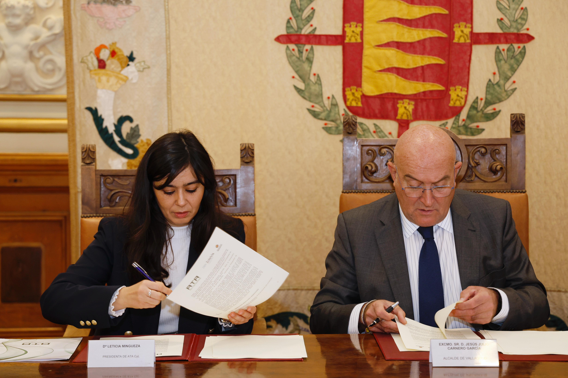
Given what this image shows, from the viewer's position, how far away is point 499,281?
1.88 metres

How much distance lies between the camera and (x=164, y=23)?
3328mm

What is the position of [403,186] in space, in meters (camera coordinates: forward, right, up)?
(1.88, 0.45, 0.01)

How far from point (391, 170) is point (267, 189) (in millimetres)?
1562

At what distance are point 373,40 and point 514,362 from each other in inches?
98.9

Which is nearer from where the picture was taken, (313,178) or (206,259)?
(206,259)

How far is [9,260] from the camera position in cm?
349

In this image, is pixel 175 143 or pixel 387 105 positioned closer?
pixel 175 143

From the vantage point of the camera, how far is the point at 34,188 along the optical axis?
3.52 meters

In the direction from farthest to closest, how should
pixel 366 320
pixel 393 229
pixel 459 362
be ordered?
pixel 393 229 > pixel 366 320 > pixel 459 362

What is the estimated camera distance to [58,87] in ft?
11.9

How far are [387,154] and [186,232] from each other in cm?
101

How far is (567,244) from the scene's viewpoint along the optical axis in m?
3.38

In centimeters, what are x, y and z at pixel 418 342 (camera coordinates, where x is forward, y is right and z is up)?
(143, 39, -44)

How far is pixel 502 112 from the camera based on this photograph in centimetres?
338

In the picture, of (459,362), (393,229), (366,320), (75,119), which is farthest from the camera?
(75,119)

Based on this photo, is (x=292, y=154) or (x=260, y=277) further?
(x=292, y=154)

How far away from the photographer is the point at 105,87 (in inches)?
131

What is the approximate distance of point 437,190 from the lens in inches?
72.3

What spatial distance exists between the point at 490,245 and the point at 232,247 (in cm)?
104

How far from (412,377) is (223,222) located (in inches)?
43.2

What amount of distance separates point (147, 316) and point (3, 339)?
498 mm

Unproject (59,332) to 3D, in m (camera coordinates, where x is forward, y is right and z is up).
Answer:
(3.53, -1.61, -1.03)
